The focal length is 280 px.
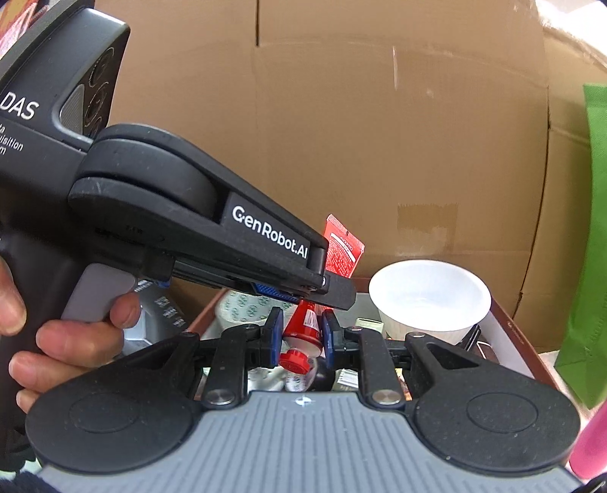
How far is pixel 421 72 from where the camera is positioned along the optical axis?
19.6cm

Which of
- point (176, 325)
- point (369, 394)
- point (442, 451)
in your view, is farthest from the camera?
point (176, 325)

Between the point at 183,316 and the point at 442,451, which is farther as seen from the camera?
the point at 183,316

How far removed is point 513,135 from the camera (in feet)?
0.67

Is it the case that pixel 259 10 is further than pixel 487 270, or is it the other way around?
pixel 487 270

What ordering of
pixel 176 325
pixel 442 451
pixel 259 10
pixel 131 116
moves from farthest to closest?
1. pixel 176 325
2. pixel 131 116
3. pixel 259 10
4. pixel 442 451

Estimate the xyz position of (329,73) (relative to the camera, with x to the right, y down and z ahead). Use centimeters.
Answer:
(2.0, -15.0, 20.6)

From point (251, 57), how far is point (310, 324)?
22.5cm

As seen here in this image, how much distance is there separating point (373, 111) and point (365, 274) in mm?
153

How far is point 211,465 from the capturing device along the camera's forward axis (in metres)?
0.04

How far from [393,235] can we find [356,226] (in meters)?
0.04

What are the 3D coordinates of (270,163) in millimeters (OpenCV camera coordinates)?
(-32, -77, 242)

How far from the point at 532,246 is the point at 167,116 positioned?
1.349ft

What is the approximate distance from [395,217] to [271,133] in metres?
0.14

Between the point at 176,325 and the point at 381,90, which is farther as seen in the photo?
the point at 176,325

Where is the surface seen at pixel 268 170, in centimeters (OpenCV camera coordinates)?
(-3.4, -7.1, 24.4)

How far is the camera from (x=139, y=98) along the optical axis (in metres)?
0.23

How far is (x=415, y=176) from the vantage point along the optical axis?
23.4 cm

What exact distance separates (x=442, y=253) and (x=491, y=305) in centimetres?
7.7

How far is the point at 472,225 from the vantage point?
0.803ft

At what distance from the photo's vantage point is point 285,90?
0.21 m

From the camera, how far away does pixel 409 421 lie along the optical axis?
0.165 ft

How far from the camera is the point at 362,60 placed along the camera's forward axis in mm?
199
